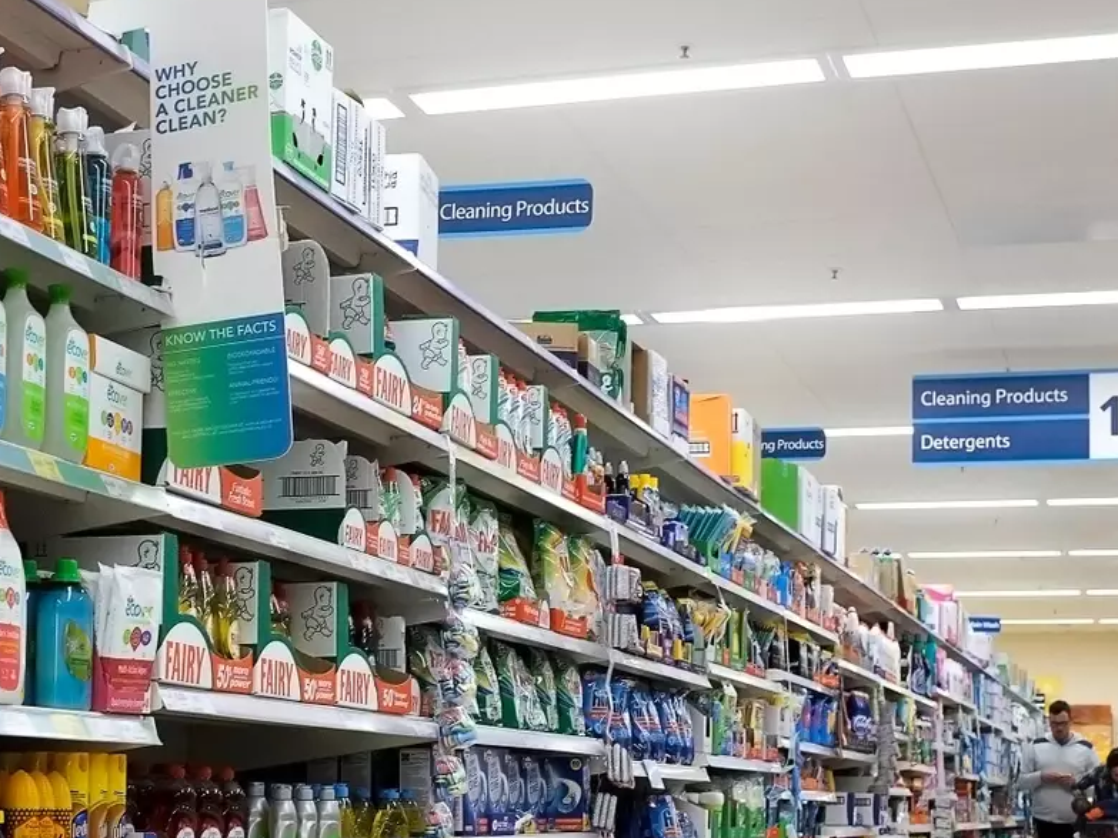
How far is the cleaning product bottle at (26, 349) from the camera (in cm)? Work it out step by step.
Edge pixels: (22, 272), (24, 446)
True span ≈ 28.2 cm
Span in the image = √((24 − 22)² + (446 − 272)²) = 174 px
Focal length ≈ 1740 px
Distance from the camera = focal length × true span ÷ span in the image = 1740 × 28.2 ÷ 174 = 282.0 cm
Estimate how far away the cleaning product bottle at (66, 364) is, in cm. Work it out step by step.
Edge pixels: (69, 288), (65, 460)
True span ≈ 29.0 cm
Span in the image = √((69 − 65)² + (460 − 288)²) = 172 px
Distance from the camera = focal length × true span ÷ span in the image = 1740 × 29.0 ÷ 172 = 293.4 cm
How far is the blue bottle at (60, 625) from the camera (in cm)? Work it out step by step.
Edge pixels: (62, 558), (60, 709)
True span ≈ 24.9 cm
Span in the image = √((62 − 60)² + (709 − 558)²) = 151 px
Distance from the camera = focal length × true span ÷ span in the image = 1740 × 24.9 ÷ 151 = 286.9 cm
